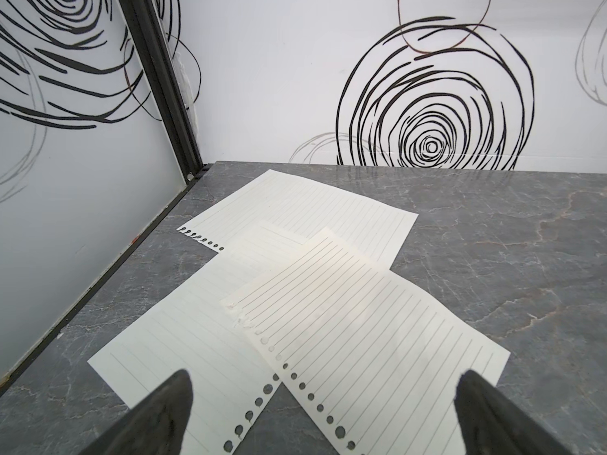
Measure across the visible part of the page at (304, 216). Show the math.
Physical size: about 26.6 cm
Edges: (211, 207), (411, 227)
Size in pixels = sqrt((411 - 211)^2 + (227 - 207)^2) = 201 px
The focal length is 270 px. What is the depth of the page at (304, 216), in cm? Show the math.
Depth = focal length * physical size / size in pixels = 270 * 26.6 / 201 = 35.7 cm
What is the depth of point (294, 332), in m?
0.232
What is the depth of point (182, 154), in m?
0.492
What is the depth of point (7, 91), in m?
0.256
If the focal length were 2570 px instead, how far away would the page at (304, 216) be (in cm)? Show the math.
Depth = focal length * physical size / size in pixels = 2570 * 26.6 / 201 = 340.1 cm
